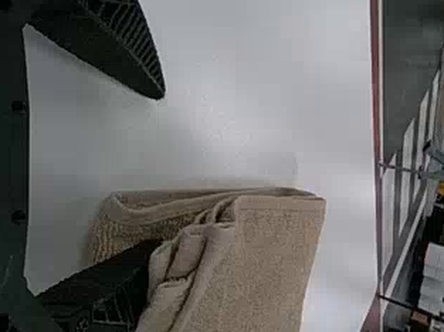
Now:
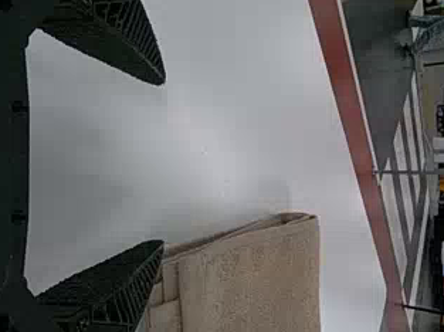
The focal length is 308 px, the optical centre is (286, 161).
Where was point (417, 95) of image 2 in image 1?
[437, 95]
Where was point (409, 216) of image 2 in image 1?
[403, 212]
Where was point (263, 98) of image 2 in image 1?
[310, 90]
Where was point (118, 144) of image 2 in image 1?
[178, 125]
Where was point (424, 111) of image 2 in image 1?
[440, 112]
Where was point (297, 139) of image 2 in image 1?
[331, 135]
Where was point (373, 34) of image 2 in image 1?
[407, 24]
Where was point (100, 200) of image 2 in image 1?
[154, 180]
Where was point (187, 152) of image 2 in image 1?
[236, 139]
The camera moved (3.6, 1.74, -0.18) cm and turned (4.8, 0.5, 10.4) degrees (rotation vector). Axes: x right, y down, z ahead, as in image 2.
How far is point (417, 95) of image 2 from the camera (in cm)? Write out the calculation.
In image 1: (437, 95)
Lens distortion: small
With the camera's turn undone = (437, 95) rotated by (-4.8, -0.5, -10.4) degrees = (419, 96)
Shift in x = 419 − 417 = 2 px, too small to triangulate
Depth ≈ 592.0 cm
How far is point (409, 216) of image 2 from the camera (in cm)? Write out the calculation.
In image 1: (403, 212)
Lens distortion: small
With the camera's turn undone = (403, 212) rotated by (-4.8, -0.5, -10.4) degrees = (411, 216)
Shift in x = 411 − 409 = 2 px, too small to triangulate
Depth ≈ 524.9 cm
